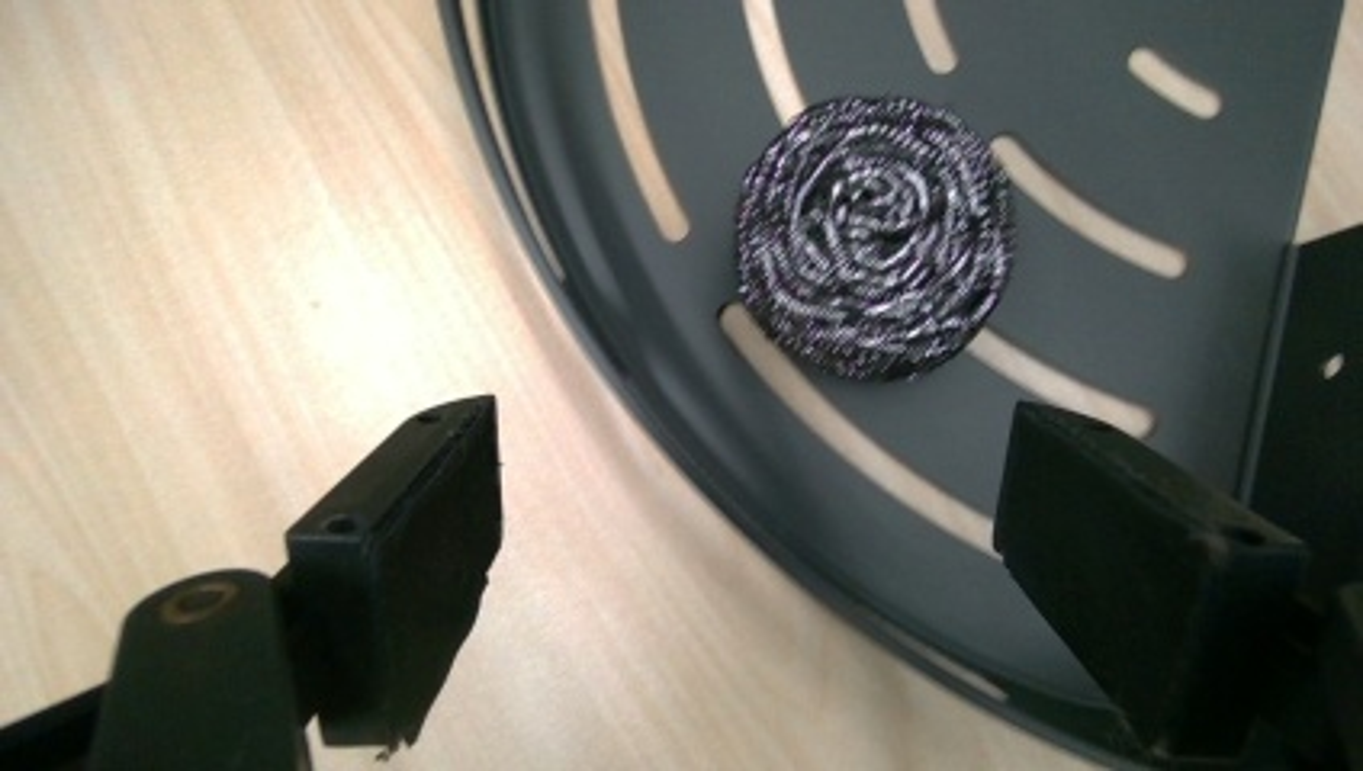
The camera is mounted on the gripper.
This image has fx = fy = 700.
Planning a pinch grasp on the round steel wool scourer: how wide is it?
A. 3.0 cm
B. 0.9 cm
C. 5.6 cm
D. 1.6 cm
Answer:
C.
